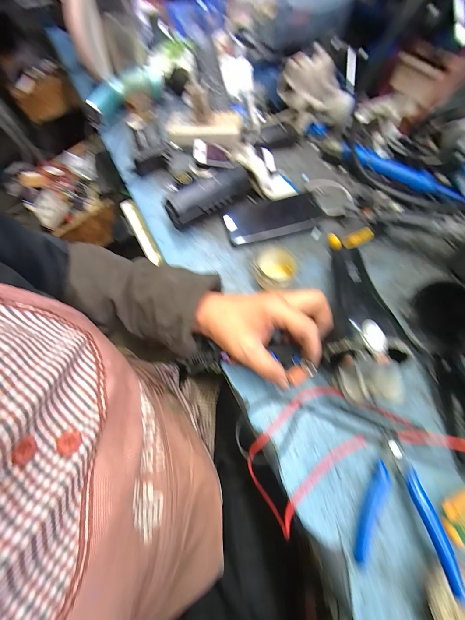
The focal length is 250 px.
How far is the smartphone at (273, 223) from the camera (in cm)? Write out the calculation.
Edges: (225, 228), (321, 208)
Actual span across the line of sight ≈ 16.6 cm
Span in pixels = sqrt((321 - 225)^2 + (228 - 208)^2) = 98 px
Depth = focal length * actual span / span in pixels = 250 * 16.6 / 98 = 42.3 cm
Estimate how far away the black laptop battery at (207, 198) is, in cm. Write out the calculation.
Edges: (167, 215), (248, 174)
Actual span across the line of sight ≈ 15.7 cm
Span in pixels = sqrt((248 - 167)^2 + (215 - 174)^2) = 91 px
Depth = focal length * actual span / span in pixels = 250 * 15.7 / 91 = 43.1 cm
